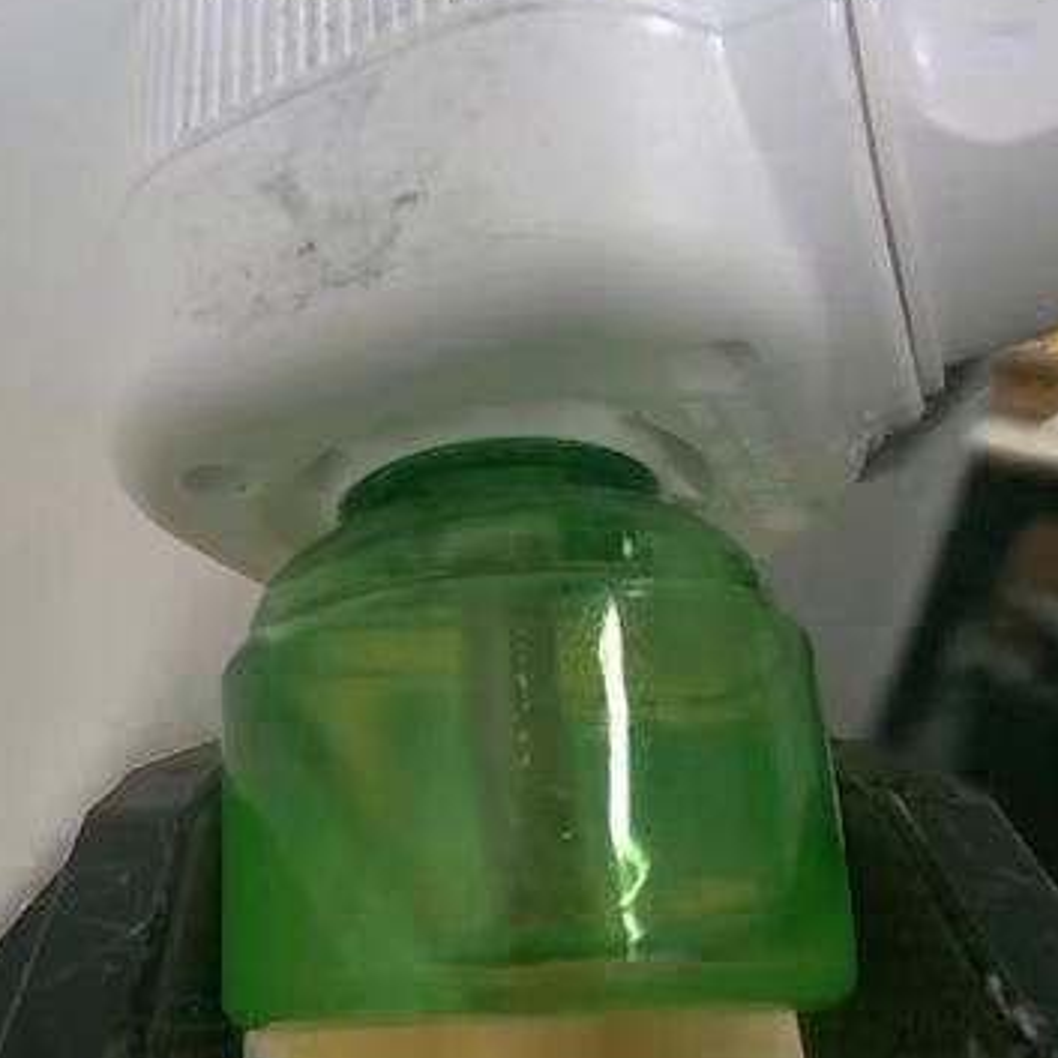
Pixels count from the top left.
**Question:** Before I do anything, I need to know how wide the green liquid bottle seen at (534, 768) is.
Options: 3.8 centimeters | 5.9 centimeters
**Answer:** 3.8 centimeters

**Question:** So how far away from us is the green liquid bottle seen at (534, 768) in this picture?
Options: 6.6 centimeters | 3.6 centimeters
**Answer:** 6.6 centimeters

